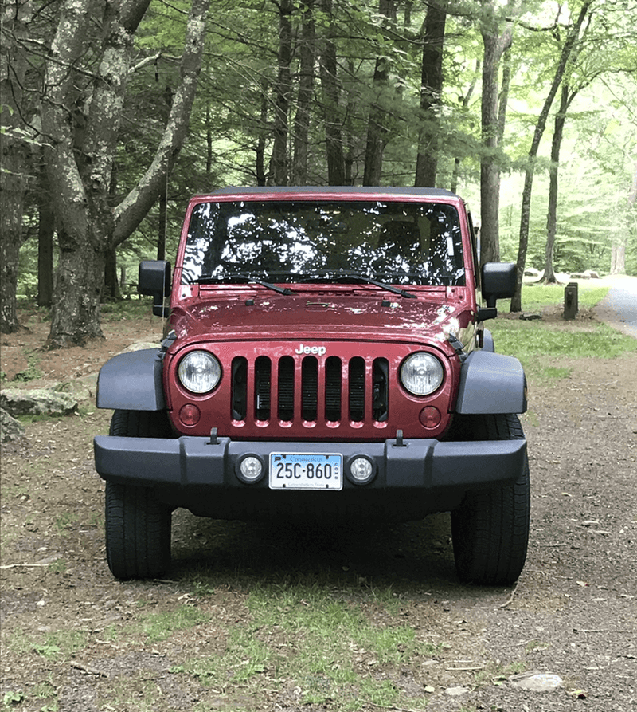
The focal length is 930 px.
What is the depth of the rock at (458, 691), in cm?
340.4
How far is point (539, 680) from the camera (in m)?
3.46
